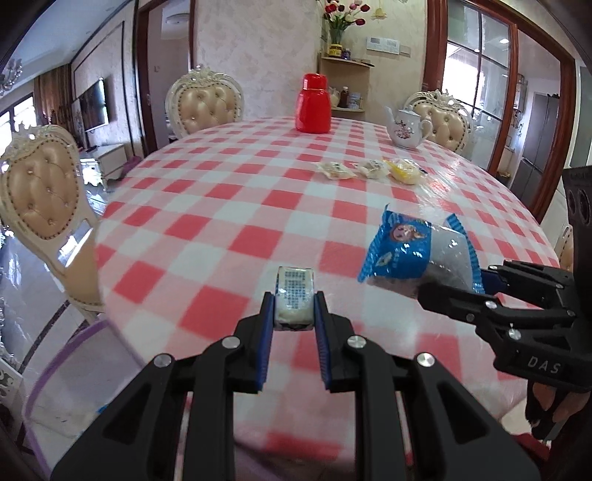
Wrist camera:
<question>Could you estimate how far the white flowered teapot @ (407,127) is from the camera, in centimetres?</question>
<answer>The camera is 67.2 cm from the white flowered teapot @ (407,127).</answer>
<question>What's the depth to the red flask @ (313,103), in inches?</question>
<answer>Roughly 27.5 in from the viewpoint.</answer>
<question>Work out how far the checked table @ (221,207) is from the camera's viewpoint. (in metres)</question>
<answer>0.351 m or so.</answer>
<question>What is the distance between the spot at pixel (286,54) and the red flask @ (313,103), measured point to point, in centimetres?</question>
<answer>Around 85.4 cm.</answer>
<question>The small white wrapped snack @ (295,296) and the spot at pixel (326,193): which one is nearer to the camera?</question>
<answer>Pretty sure it's the small white wrapped snack @ (295,296).</answer>
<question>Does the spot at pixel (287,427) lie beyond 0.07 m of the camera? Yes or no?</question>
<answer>Yes</answer>
